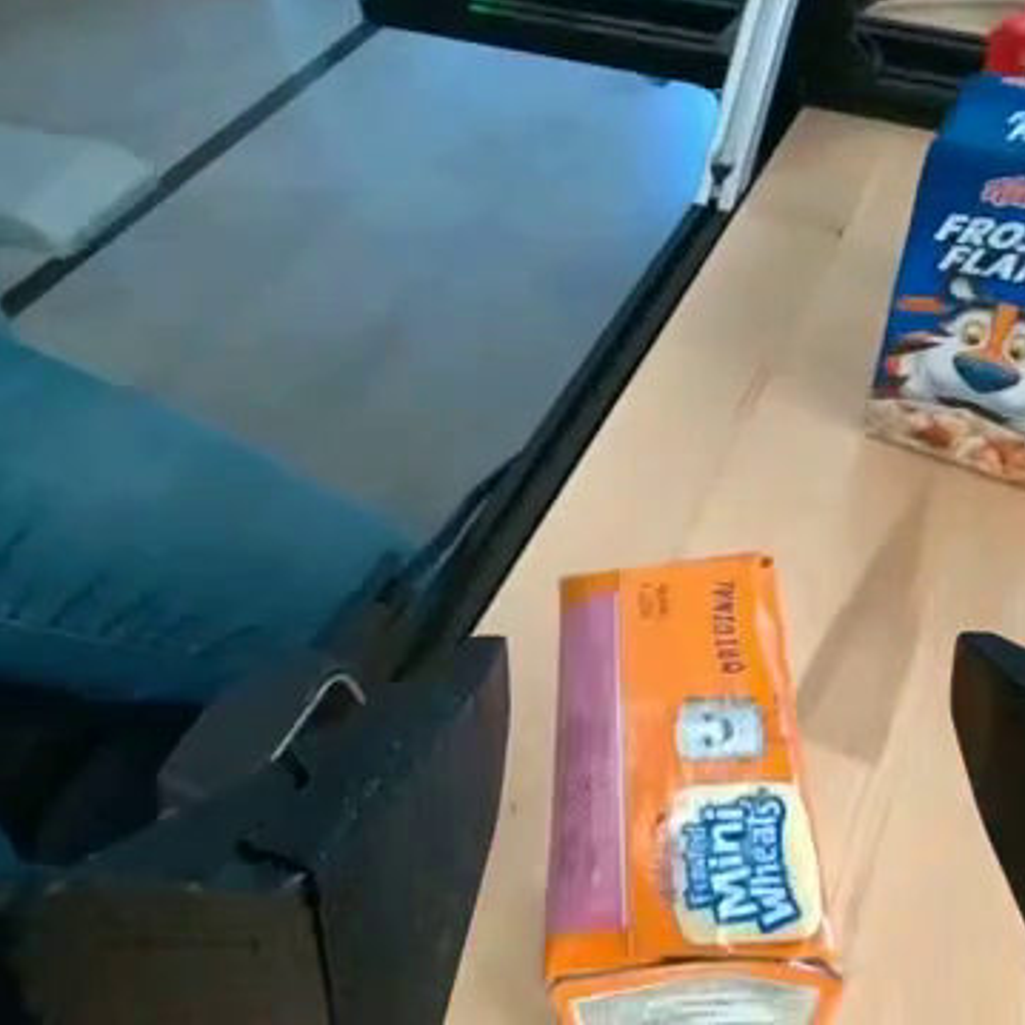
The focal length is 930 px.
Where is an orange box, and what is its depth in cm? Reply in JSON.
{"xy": [689, 937], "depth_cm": 13.0}
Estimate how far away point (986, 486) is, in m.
0.340
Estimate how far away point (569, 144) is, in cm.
204.2
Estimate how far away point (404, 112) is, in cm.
214.8
